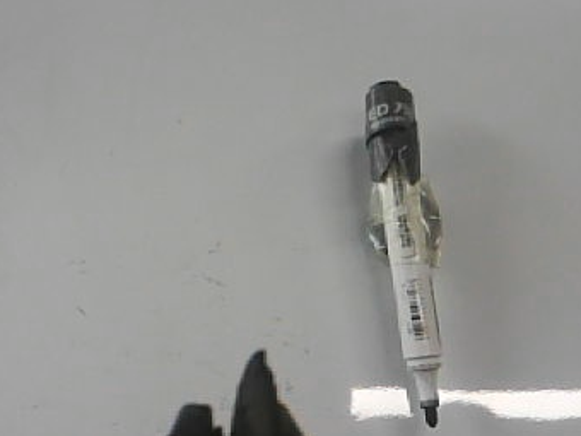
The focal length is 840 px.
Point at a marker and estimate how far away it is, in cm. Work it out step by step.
Location: (404, 214)
Edge pixels: (399, 84), (410, 371)
Apparent span = sqrt((410 - 399)^2 + (371 - 84)^2) = 287 px
True span ≈ 11.4 cm
Distance = focal length * true span / apparent span = 840 * 11.4 / 287 = 33.4 cm
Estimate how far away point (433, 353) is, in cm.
32.0
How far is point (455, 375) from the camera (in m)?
0.339
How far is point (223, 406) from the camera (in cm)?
34.2
